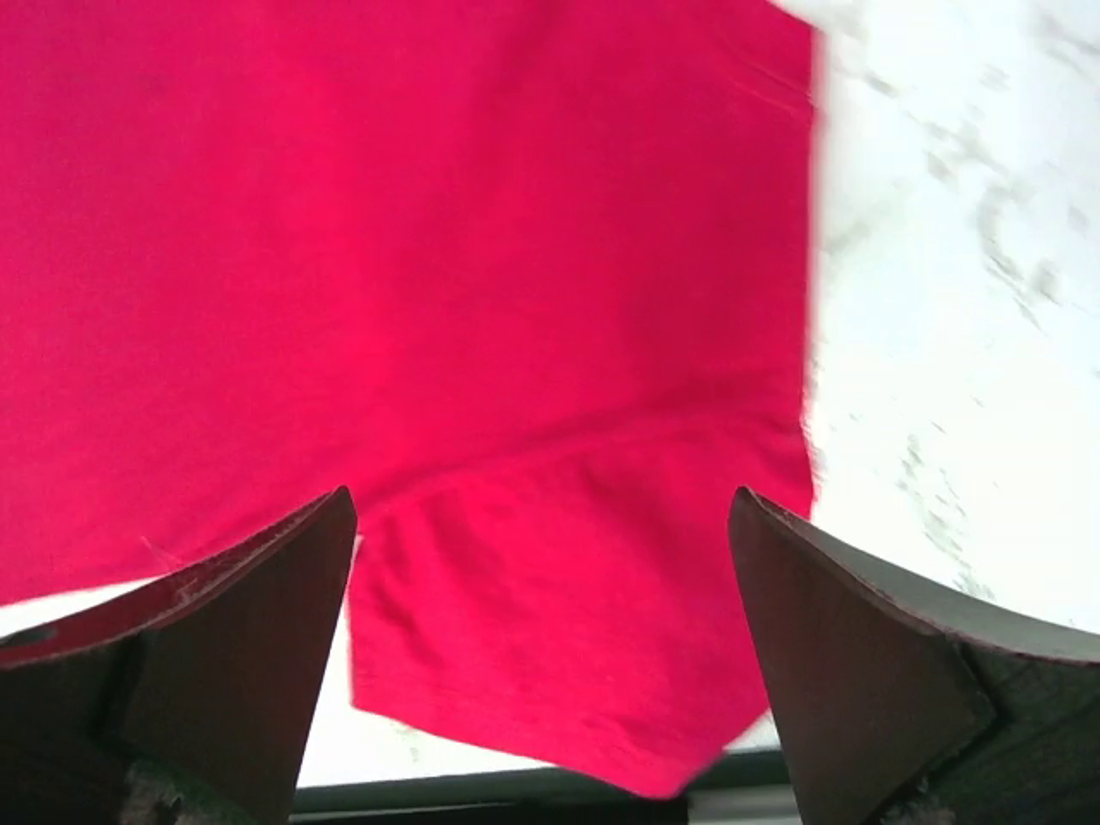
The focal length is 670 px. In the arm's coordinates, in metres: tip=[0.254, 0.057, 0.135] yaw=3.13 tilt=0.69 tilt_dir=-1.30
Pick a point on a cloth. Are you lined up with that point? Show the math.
Cloth: pixel (459, 262)
Where the gripper would land if lowered vertically: (609, 403)
Offset right in the image ≈ -0.060 m
Offset up in the image ≈ 0.055 m
Image right, in the arm's axes = (cos(yaw), sin(yaw)) = (cos(3.13), sin(3.13)) = (-1.000, 0.012)
Image up, in the arm's axes = (-sin(yaw), cos(yaw)) = (-0.012, -1.000)
Move = offset right × image right + offset up × image up = -0.060 × (-1.000, 0.012) + 0.055 × (-0.012, -1.000) = (0.059, -0.056) m
Target = tip + move = (0.254, 0.057) + (0.059, -0.056) = (0.313, 0.001) m
Distance to move = √(0.059² + (-0.056)²) = 0.081 m
Lined up (within 0.02 m)? 0.081 ≥ 0.02, so no
